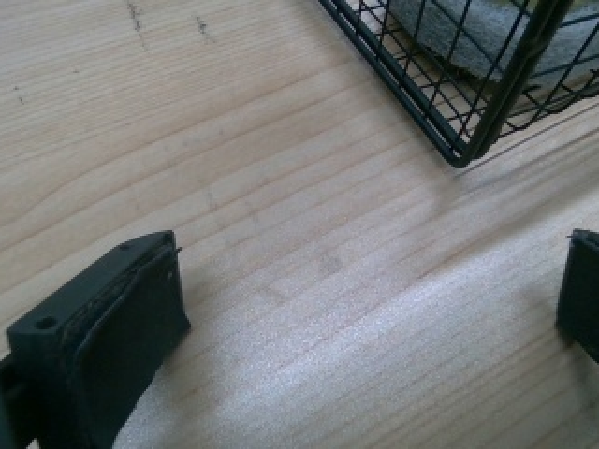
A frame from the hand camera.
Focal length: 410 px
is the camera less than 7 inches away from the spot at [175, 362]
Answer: yes
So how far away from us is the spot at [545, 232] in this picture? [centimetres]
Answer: 10.6 centimetres
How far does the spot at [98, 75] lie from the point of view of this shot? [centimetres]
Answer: 14.3 centimetres
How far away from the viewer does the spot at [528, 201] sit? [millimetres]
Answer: 110 millimetres
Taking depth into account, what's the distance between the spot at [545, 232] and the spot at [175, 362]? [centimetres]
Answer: 10.1 centimetres
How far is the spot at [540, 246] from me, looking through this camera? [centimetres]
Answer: 10.4 centimetres
